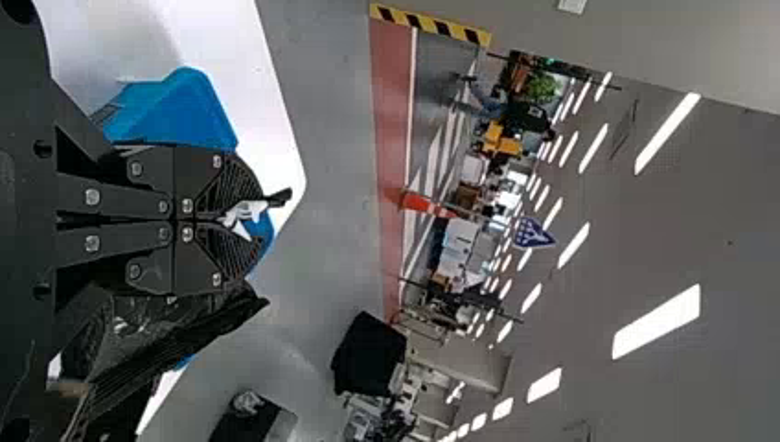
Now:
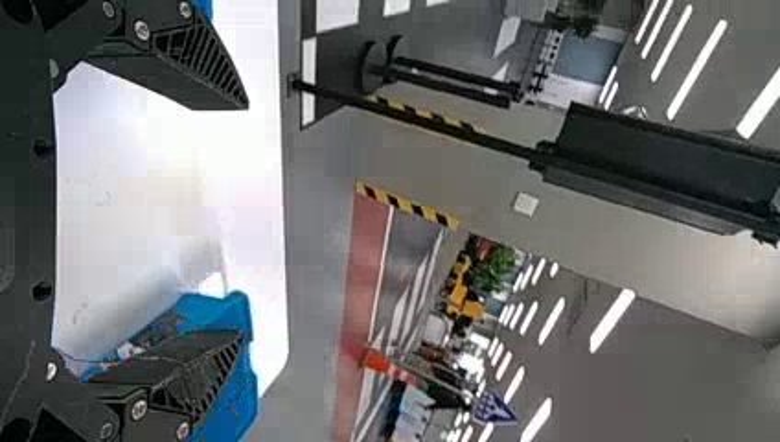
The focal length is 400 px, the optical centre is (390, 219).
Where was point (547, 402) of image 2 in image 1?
[585, 226]
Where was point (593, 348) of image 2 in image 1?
[637, 171]
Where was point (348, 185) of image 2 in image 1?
[359, 8]
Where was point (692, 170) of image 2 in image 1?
out of view
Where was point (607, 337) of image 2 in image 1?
[655, 157]
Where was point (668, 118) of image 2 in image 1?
out of view
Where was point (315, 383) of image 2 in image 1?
[358, 227]
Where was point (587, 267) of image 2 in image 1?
[644, 72]
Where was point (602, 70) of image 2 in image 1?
out of view
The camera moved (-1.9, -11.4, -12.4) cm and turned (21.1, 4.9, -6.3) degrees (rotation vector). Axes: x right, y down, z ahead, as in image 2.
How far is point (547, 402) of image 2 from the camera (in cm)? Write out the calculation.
Match in image 1: (585, 226)
Lens distortion: small
Corrected for the turn = (585, 226) rotated by (-21.1, -4.9, 6.3) degrees = (548, 399)
Disparity in y = 399 - 402 = -3 px, too small to triangulate
Estimated depth ≈ 582.1 cm
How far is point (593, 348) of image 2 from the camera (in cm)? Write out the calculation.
Match in image 1: (637, 171)
Lens distortion: small
Corrected for the turn = (637, 171) rotated by (-21.1, -4.9, 6.3) degrees = (595, 345)
Disparity in y = 345 - 348 = -3 px, too small to triangulate
Estimated depth ≈ 487.5 cm
